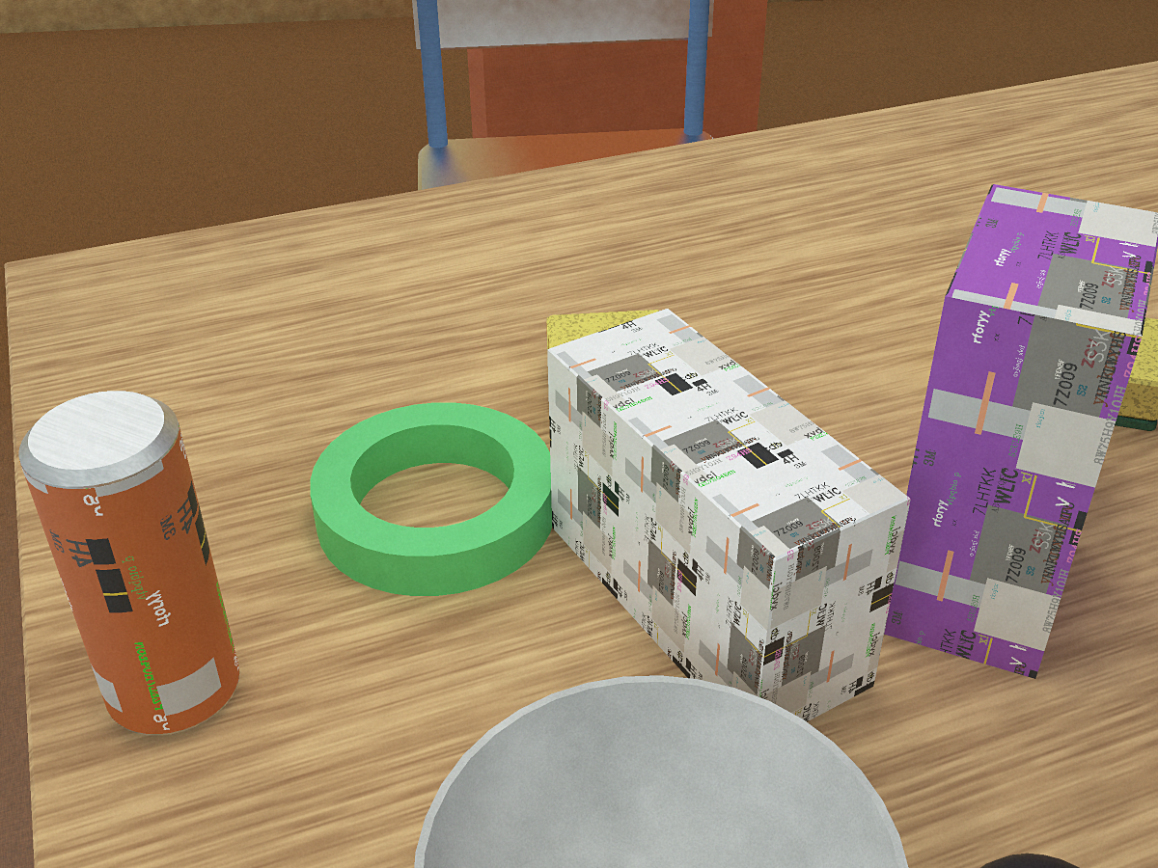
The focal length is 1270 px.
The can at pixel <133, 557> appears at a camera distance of 44 cm.
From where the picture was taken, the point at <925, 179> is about 88 cm away.
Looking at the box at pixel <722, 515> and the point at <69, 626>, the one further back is the point at <69, 626>.
